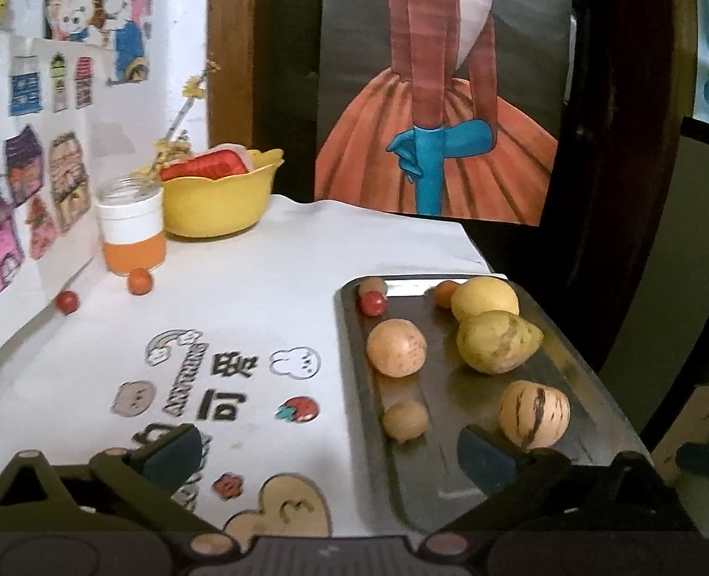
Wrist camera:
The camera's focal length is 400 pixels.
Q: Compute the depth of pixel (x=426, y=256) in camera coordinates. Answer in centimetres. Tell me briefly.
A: 53.0cm or so.
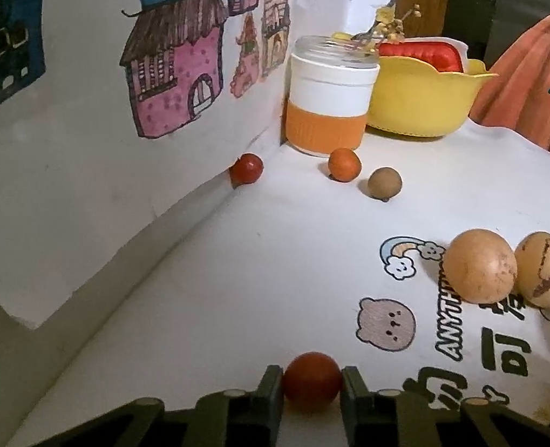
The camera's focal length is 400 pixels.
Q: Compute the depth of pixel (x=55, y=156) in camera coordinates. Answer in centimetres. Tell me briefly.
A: 13.9cm or so.
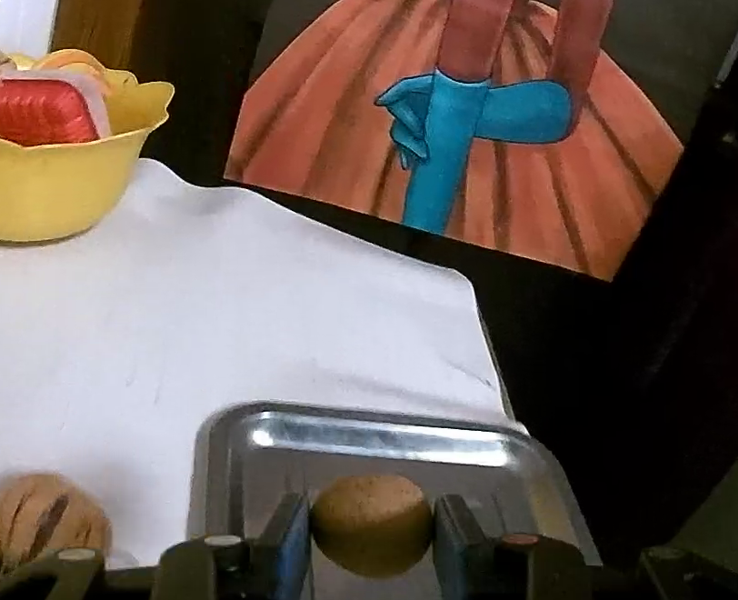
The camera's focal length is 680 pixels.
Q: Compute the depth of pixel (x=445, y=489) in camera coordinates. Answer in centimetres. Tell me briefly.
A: 36.9cm or so.
